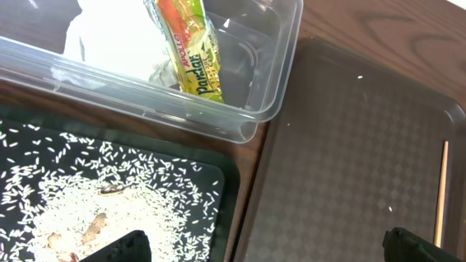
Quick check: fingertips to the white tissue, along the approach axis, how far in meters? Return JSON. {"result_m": 0.22}
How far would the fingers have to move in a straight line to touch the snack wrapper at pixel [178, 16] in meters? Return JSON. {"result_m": 0.24}
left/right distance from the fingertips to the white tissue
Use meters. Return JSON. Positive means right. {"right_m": -0.15}
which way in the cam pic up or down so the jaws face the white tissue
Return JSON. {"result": "up"}
